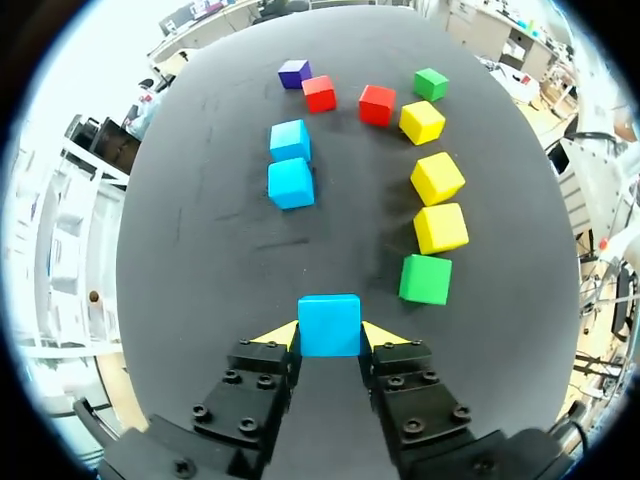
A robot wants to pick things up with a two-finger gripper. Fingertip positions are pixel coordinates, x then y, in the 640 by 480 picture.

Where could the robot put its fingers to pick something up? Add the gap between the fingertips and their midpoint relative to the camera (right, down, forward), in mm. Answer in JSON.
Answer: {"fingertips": [[350, 109], [394, 101]], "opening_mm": 52, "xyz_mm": [47, -149, 186]}

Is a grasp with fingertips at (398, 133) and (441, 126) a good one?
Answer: Yes

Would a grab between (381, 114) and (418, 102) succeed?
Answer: No

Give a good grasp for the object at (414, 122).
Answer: [[398, 146], [446, 121]]

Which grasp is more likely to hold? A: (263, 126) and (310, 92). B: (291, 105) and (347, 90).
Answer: B

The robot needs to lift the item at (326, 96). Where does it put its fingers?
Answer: [[297, 105], [342, 94]]

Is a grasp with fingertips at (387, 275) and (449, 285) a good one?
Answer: Yes

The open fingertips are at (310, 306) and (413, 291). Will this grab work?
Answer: No

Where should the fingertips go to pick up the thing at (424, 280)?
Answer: [[370, 282], [464, 272]]

